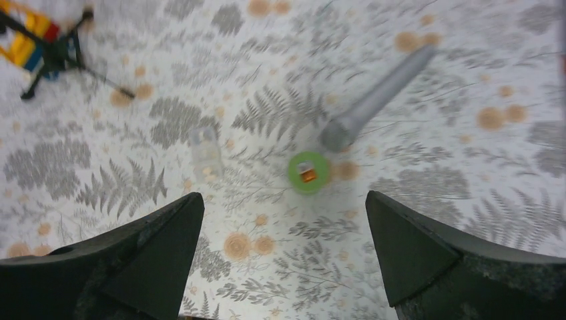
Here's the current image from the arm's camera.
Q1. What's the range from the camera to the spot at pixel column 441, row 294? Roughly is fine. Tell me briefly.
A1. Roughly 0.08 metres.

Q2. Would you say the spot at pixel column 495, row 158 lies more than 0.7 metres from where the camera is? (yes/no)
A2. No.

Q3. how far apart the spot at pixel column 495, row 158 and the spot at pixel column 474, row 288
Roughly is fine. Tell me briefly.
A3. Around 0.47 metres, point to point.

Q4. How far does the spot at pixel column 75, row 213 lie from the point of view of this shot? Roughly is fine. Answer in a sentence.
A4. It's about 0.47 metres away.

